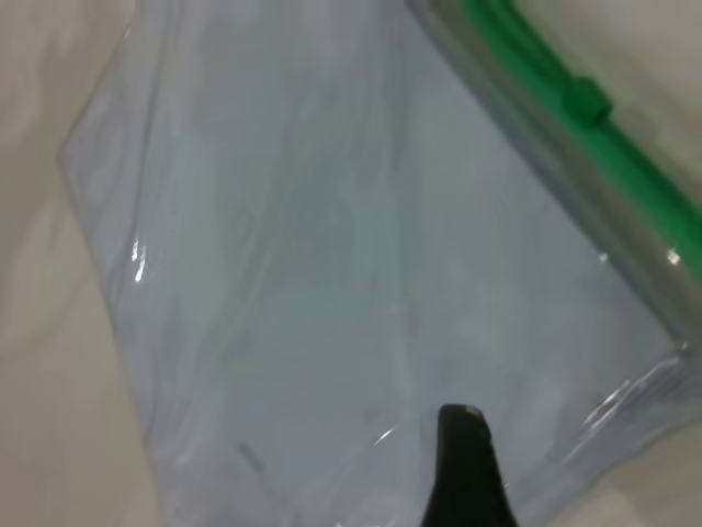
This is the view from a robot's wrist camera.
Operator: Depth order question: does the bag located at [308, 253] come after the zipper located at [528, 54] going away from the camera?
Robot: yes
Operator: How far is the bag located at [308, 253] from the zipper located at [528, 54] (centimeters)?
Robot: 10.4 cm
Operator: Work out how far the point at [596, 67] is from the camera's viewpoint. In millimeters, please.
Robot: 181 mm
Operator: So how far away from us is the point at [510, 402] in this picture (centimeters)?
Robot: 18.8 cm
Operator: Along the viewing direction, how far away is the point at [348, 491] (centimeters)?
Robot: 22.4 cm
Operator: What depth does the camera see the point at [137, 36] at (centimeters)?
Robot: 36.2 cm
